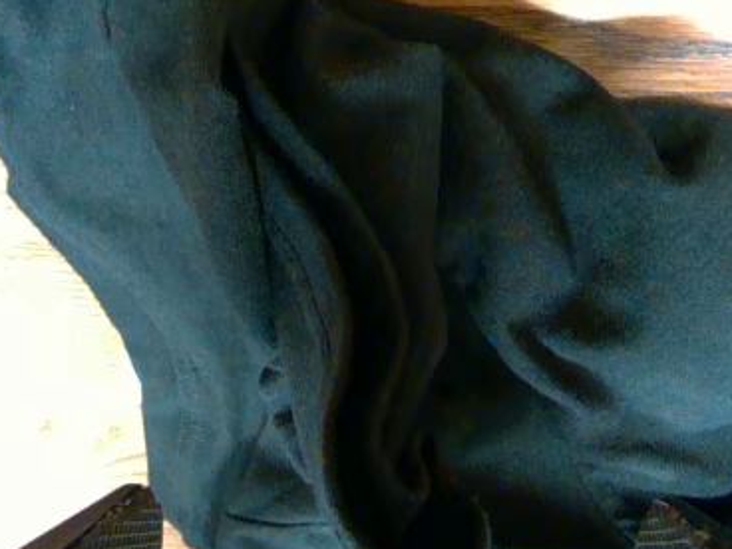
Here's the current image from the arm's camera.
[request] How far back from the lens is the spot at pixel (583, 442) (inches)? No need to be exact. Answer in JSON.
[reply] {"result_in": 6}
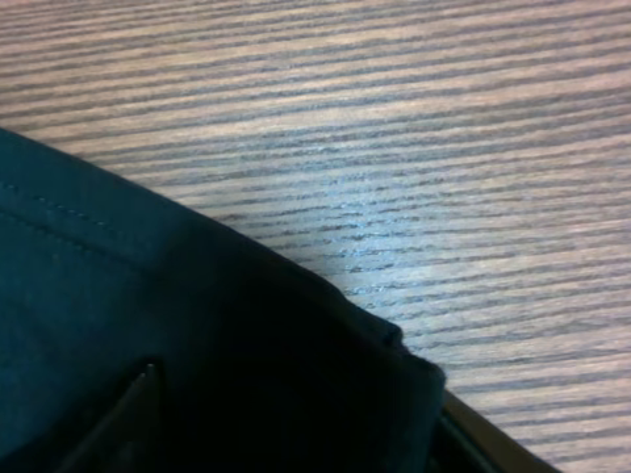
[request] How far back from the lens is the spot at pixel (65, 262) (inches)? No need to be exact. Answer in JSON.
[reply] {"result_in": 4}
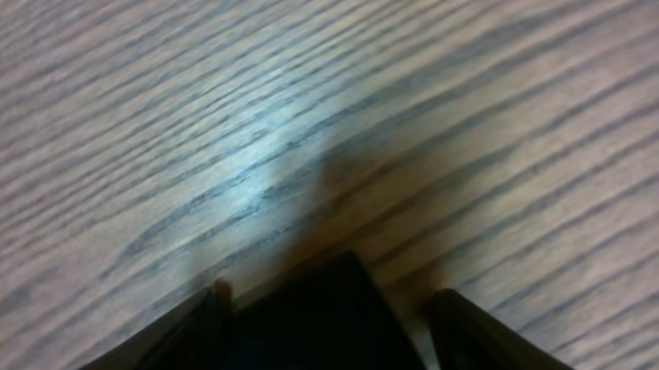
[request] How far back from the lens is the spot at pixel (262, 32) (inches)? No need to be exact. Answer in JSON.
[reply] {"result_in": 4}
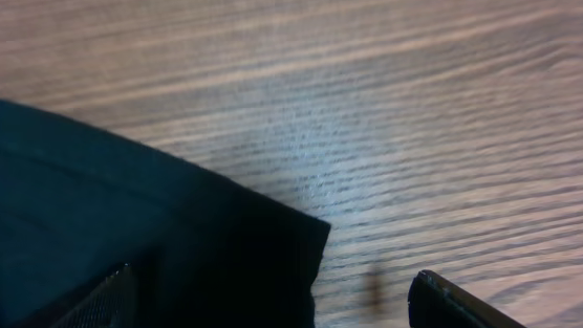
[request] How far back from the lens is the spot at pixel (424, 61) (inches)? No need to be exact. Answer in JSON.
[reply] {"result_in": 6}
